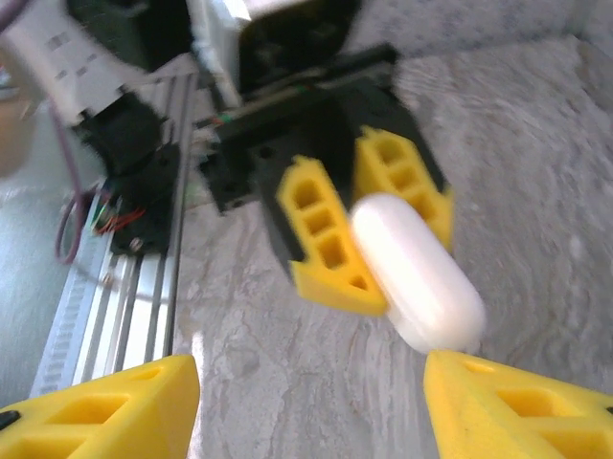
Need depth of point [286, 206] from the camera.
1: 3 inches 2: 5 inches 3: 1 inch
2: 5 inches
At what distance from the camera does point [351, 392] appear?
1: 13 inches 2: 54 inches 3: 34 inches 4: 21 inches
1: 13 inches
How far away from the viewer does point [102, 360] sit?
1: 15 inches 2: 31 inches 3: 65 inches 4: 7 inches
1: 15 inches
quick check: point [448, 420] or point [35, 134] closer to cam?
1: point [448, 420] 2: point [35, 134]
1: point [448, 420]
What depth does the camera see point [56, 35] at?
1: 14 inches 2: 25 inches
1: 14 inches
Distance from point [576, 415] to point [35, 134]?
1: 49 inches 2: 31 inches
2: 31 inches
